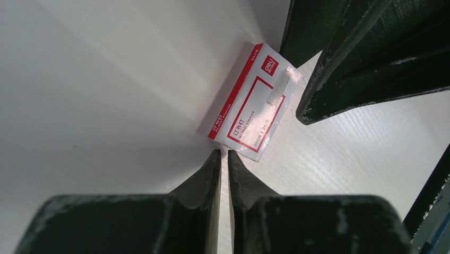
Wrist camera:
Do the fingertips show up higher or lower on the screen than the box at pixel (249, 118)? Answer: lower
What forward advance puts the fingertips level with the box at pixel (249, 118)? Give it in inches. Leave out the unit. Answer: 0.6
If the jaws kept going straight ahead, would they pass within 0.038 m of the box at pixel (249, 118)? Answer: yes
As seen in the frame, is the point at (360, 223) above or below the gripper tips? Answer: below
